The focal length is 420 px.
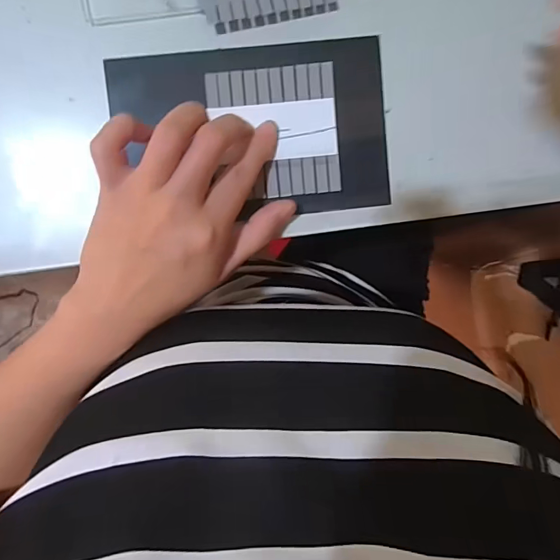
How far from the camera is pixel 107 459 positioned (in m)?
0.191

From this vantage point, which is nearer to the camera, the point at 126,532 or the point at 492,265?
the point at 126,532

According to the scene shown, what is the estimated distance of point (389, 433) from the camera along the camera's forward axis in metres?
0.206

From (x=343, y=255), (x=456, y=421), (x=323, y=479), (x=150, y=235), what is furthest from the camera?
(x=343, y=255)

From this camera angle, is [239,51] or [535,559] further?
[239,51]

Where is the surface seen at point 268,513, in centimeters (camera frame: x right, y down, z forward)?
(-0.6, 9.5, 18.1)

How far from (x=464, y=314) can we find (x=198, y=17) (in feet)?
1.643

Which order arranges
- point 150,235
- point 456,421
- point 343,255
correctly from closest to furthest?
point 150,235 < point 456,421 < point 343,255

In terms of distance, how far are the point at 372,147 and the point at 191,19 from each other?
137mm

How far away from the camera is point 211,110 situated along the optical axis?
0.245 meters

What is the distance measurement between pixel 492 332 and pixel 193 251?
48.9cm

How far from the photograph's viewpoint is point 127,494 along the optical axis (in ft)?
0.599

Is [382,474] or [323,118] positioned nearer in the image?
[382,474]

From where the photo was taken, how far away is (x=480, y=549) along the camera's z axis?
0.585 feet

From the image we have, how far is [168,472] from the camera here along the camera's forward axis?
0.187 m

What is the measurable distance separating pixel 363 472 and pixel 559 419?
0.485 meters

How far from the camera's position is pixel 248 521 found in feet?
0.585

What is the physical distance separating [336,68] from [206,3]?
8.7 centimetres

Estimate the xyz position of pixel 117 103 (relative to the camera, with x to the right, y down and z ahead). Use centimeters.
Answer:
(-10.2, -11.1, 24.1)

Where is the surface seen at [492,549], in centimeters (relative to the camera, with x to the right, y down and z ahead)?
(7.9, 10.2, 17.7)

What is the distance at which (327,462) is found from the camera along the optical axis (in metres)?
0.197

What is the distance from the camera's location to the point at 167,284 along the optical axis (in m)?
0.228
